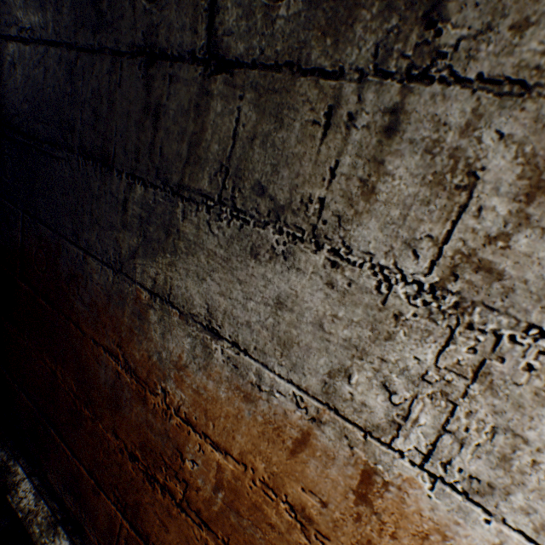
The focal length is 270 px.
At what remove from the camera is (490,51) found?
0.41 metres

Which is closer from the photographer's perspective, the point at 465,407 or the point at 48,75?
the point at 465,407

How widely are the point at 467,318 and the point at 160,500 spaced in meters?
1.18

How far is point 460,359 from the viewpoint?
50 cm

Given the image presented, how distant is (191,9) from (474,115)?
674 mm

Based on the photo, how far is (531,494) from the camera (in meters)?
0.47

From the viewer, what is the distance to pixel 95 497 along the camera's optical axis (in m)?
1.22

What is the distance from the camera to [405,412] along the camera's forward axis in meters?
0.55

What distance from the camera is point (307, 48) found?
0.54 meters

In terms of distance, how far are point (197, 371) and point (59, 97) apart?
1110 mm

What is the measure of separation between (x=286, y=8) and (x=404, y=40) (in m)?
0.25

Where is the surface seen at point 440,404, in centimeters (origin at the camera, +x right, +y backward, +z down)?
(32, -52, 25)

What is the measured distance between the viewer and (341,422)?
0.62 metres

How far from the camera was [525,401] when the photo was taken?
1.51 ft

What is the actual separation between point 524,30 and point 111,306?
1.23 meters

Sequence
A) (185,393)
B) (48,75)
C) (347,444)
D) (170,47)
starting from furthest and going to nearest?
1. (48,75)
2. (185,393)
3. (170,47)
4. (347,444)

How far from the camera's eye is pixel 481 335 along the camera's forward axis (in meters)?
0.48

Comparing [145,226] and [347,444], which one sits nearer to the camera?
[347,444]

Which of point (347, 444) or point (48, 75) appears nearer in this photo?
point (347, 444)

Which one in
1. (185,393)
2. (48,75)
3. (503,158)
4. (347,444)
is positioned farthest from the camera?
(48,75)

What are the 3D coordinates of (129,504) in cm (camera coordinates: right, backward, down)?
(-57, -109, 93)

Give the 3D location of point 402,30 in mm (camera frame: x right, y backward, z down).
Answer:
(219, -459, -408)

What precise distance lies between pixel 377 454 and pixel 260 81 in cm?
86
